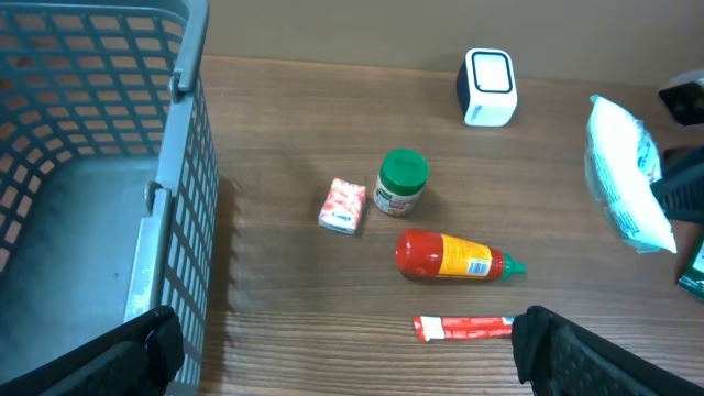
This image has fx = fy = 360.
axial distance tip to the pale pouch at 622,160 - 17.7 centimetres
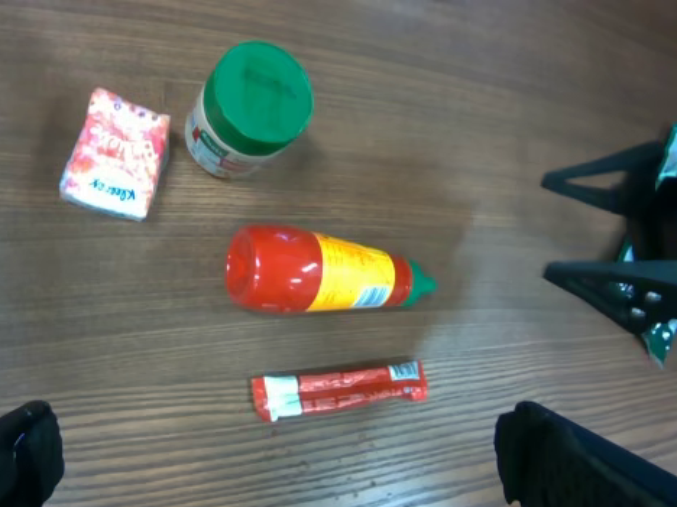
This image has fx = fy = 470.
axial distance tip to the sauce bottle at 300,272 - 20.3 centimetres
